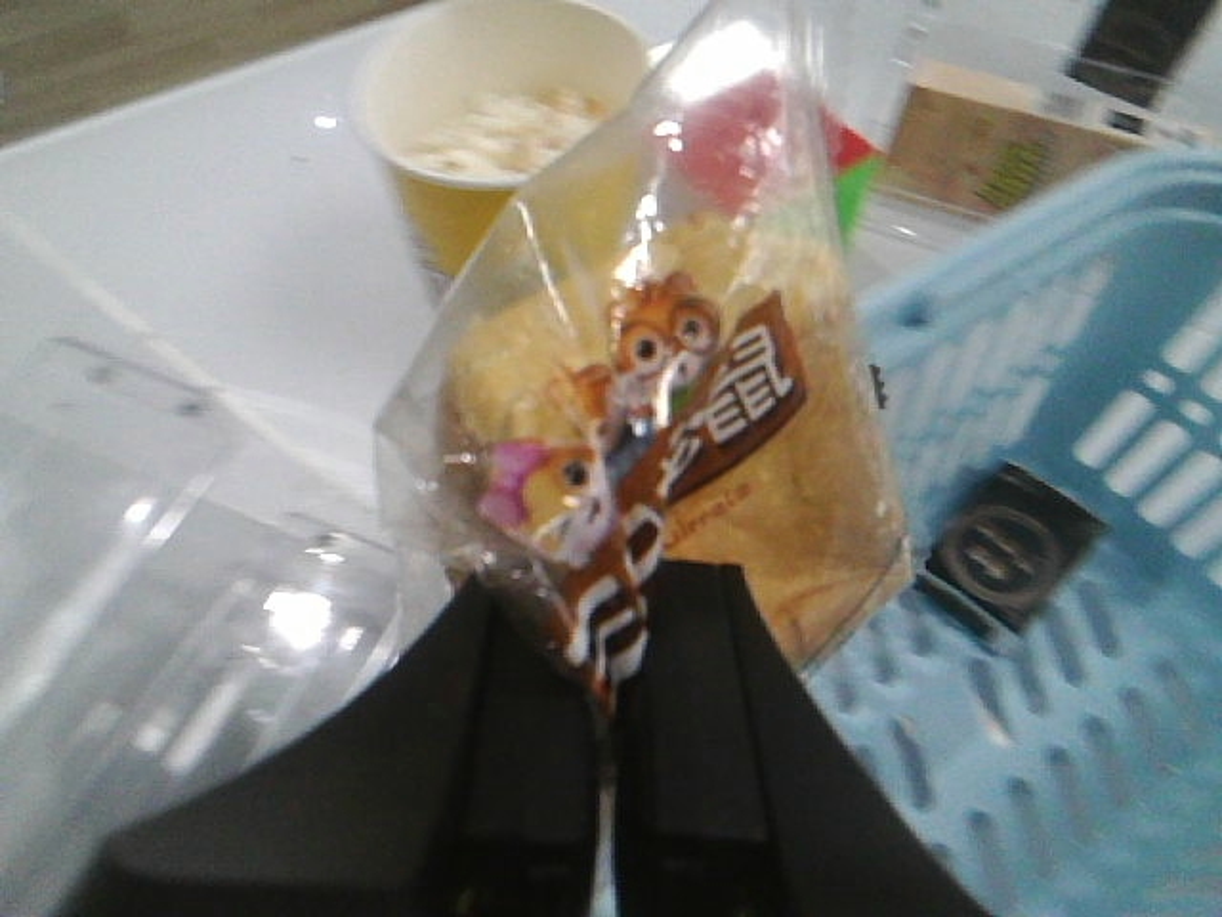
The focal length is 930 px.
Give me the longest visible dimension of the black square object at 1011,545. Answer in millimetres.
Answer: 75 millimeters.
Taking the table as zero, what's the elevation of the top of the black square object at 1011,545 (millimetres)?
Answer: 36 millimeters.
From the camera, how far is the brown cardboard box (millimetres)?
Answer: 508 millimeters.
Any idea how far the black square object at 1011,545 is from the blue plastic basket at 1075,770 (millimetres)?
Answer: 94 millimeters.
